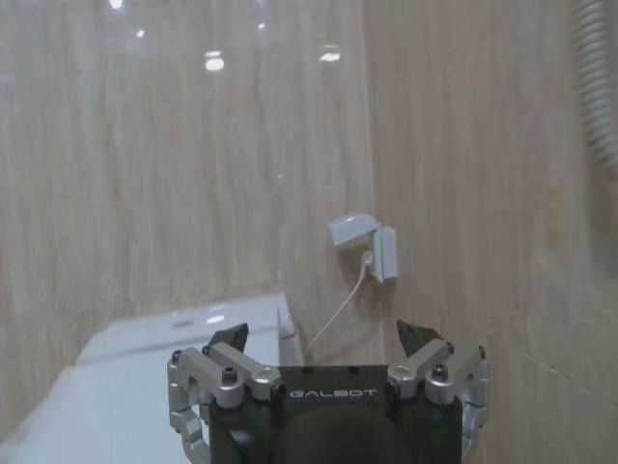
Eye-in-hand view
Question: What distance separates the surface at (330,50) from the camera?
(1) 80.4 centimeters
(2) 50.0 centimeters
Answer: (1)

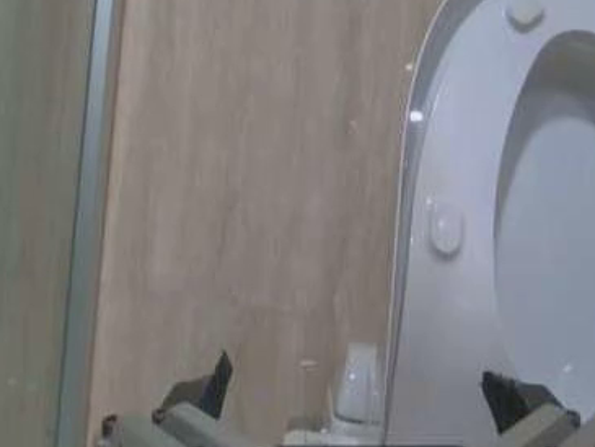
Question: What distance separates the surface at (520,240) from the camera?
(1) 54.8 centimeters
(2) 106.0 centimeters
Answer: (1)

